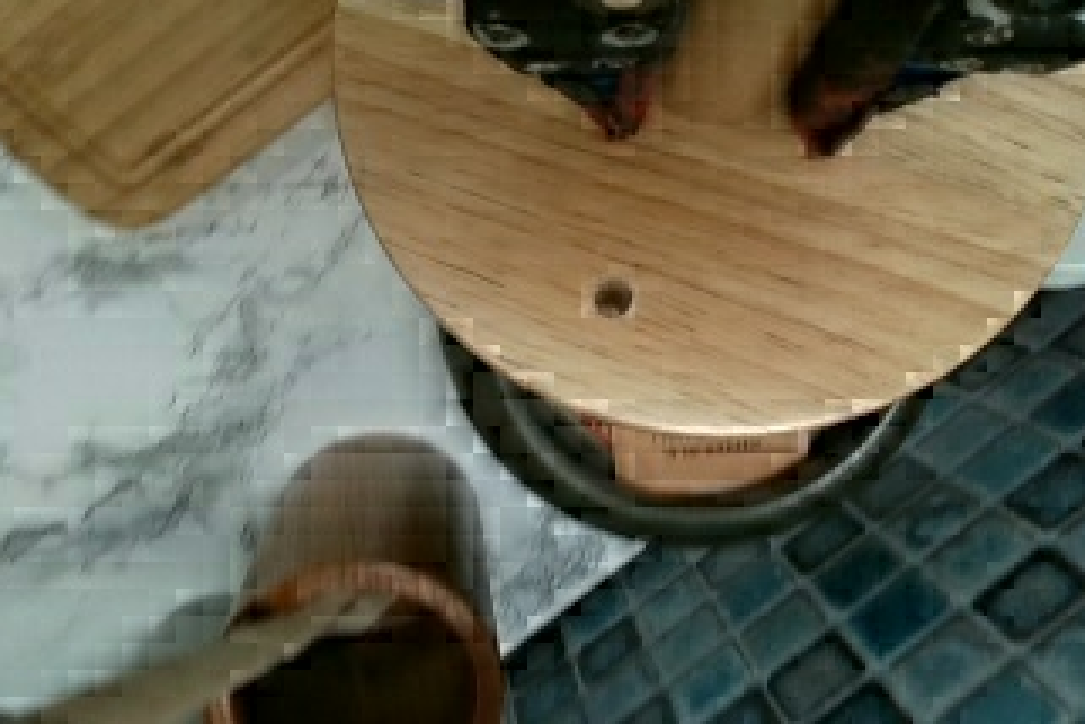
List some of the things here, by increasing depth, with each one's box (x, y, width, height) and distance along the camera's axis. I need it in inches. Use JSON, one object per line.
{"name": "dark round pot", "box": [443, 335, 483, 210], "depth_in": 12.5}
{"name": "brown cardboard box", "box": [585, 420, 226, 77], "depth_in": 13.1}
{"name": "brown cup", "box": [206, 436, 298, 288], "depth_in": 13.9}

